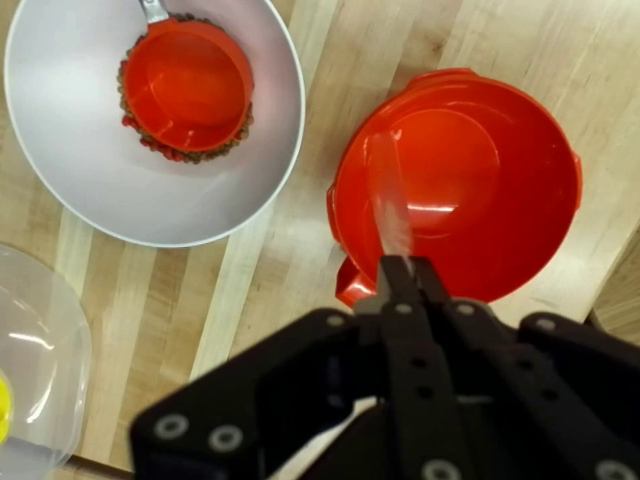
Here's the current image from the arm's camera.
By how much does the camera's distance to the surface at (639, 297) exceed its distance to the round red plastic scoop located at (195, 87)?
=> 379 mm
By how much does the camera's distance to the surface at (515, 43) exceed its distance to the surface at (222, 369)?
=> 225 mm
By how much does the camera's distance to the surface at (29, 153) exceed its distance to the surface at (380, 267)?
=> 134 mm
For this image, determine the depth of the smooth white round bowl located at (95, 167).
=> 327 mm
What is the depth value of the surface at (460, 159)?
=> 335 mm
